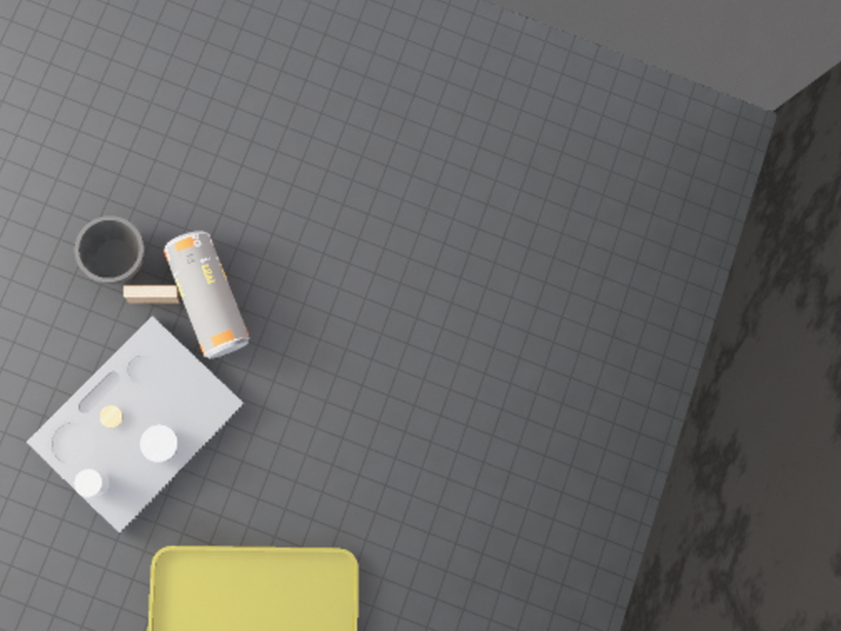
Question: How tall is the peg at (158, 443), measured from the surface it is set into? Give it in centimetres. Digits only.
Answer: 2

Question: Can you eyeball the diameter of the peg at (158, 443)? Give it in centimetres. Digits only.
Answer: 4

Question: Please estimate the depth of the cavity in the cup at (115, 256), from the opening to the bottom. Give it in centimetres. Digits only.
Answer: 5

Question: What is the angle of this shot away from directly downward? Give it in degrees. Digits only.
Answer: 13

